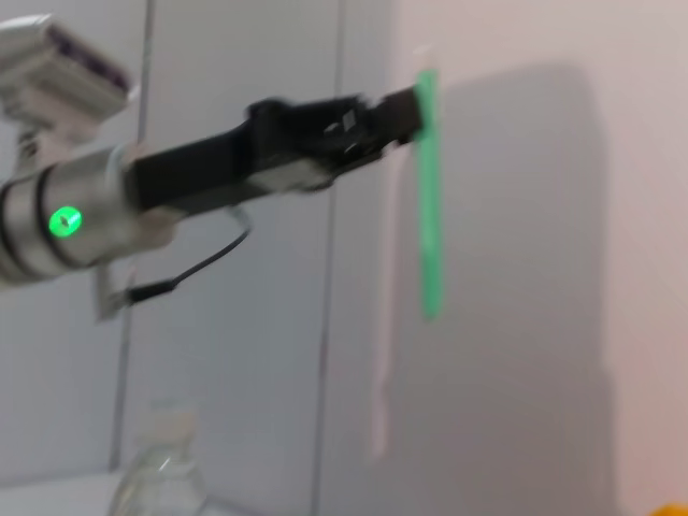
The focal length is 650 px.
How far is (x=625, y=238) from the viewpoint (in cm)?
51.5

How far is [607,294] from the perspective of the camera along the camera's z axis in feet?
1.717

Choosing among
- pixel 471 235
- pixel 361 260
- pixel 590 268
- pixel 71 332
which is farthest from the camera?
pixel 71 332

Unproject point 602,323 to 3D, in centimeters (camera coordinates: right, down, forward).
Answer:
(20.2, 5.1, 52.6)

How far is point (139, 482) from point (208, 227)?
0.540 m

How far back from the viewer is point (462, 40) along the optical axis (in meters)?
0.610

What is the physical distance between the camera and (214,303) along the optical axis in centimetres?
85.6

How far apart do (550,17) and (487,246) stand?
7.94 inches

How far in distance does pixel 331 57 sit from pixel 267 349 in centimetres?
34.7

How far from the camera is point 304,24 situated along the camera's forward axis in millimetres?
727

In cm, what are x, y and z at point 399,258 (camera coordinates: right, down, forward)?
(5.0, -0.1, 66.6)

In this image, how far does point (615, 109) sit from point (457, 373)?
0.880 feet

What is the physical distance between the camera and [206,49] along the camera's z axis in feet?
2.740

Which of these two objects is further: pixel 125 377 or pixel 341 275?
pixel 125 377

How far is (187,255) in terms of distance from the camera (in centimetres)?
90.3

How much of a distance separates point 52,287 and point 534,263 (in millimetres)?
655

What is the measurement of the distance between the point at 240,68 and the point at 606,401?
0.555m

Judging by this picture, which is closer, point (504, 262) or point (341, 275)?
point (504, 262)

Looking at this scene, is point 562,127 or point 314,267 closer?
point 562,127

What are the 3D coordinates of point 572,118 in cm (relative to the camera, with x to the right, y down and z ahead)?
(18.4, -11.7, 54.3)

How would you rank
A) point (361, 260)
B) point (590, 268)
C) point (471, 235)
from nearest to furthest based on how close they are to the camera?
point (590, 268)
point (471, 235)
point (361, 260)

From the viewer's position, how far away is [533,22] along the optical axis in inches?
22.14

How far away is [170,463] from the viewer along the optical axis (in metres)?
0.375
